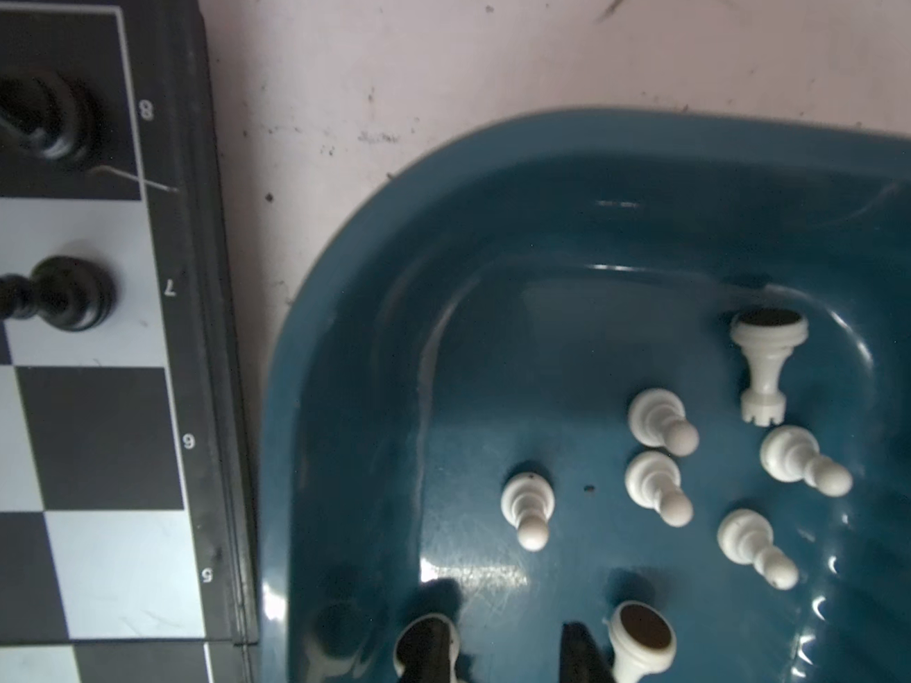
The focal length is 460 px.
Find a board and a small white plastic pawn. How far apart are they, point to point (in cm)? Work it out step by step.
Board: at (53, 575), depth ≈ 12.3 cm
Small white plastic pawn: at (653, 473), depth ≈ 13.4 cm
Gap in the image plane ≈ 16.5 cm
Depth gap = 13.4 - 12.3 = 1.1 cm
Distance = √(gap in the image plane² + depth gap²) = √(16.5² + 1.1²) = 16.5 cm
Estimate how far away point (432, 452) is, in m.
0.137
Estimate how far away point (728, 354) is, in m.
0.135
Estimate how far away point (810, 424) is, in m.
0.140
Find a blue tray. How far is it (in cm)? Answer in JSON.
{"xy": [538, 280], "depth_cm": 12.8}
